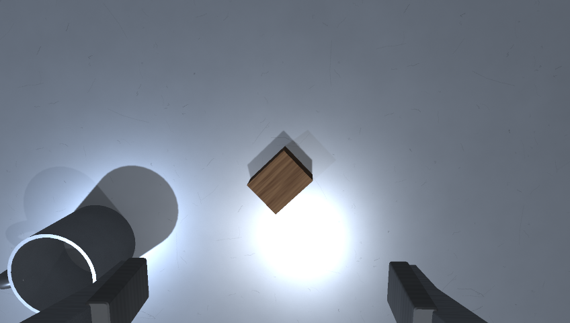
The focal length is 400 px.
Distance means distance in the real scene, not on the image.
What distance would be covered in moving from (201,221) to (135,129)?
0.359 ft

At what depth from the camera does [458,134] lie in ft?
1.196

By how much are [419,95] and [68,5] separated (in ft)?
1.076

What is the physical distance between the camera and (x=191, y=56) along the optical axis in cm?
36.2

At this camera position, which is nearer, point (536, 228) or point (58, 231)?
point (58, 231)

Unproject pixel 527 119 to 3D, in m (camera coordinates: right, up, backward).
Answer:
(0.220, 0.038, -0.359)

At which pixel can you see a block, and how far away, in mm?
(280, 180), 354 mm

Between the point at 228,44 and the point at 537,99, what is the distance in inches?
11.10

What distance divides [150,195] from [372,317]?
25.6cm

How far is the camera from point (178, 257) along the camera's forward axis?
40.1 cm

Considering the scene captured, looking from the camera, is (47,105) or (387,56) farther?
(47,105)

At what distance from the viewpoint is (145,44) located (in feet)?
1.186

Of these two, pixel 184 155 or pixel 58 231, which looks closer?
pixel 58 231

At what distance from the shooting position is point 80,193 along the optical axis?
393 millimetres

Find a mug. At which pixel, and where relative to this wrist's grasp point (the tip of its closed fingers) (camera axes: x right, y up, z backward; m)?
(62, 264), offset (-0.212, -0.055, -0.234)

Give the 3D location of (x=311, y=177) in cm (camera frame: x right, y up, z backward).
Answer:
(2.4, -1.4, -36.0)

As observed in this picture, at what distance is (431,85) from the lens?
0.357 metres

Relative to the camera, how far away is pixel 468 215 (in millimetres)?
379

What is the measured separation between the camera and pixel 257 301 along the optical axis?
0.407 metres
